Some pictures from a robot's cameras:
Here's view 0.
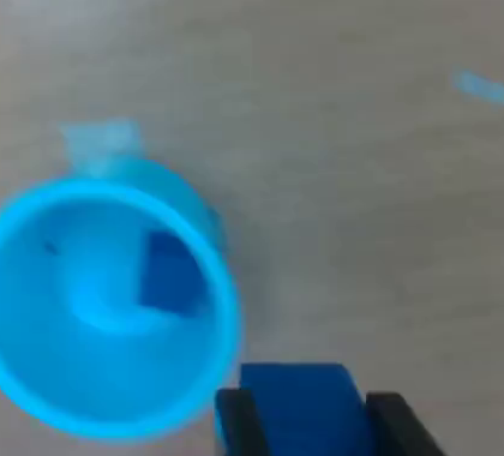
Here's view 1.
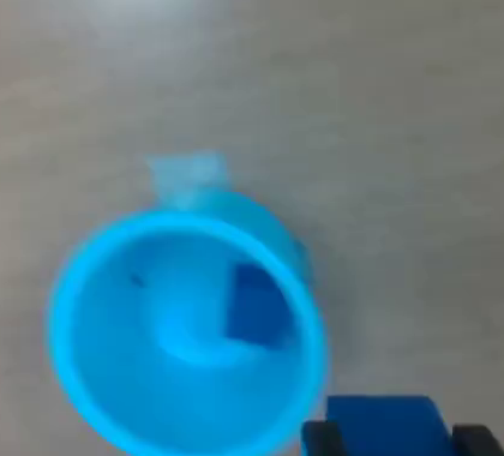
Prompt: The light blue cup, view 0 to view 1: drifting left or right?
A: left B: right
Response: B

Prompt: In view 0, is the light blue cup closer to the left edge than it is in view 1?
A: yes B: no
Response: A

